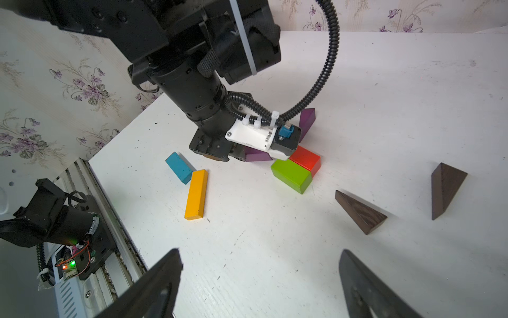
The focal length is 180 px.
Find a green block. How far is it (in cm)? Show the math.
Position in the image: (290, 172)
Endpoints: (285, 182), (297, 164)
Apparent size = √((297 − 285)² + (182 − 164)²) = 22 px
True size ≈ 3.5 cm
Distance from the camera = focal length × true size / apparent size = 180 × 3.5 / 22 = 28.6 cm
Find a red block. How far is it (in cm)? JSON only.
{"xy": [302, 157], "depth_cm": 29.5}
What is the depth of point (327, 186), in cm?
28.7
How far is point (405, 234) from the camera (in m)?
0.225
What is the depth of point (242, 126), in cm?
23.7
